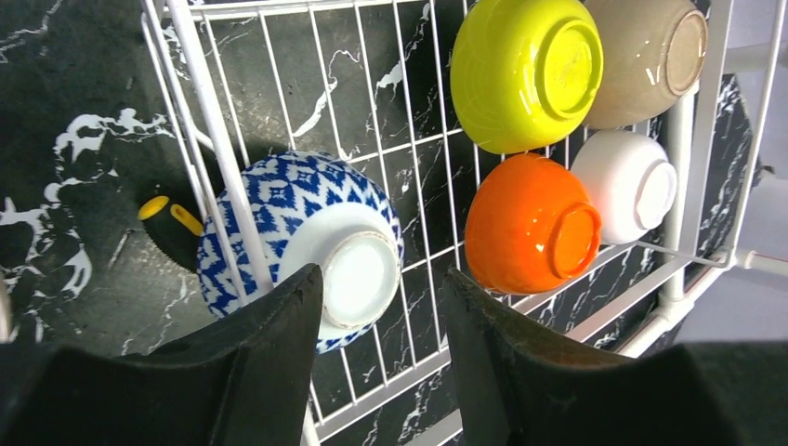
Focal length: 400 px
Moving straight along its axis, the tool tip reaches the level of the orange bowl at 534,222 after 97 millimetres.
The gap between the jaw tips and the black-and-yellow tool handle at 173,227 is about 133 millimetres.
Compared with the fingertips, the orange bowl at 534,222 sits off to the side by 104 millimetres right.
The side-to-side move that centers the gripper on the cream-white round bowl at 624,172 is 197 millimetres right.
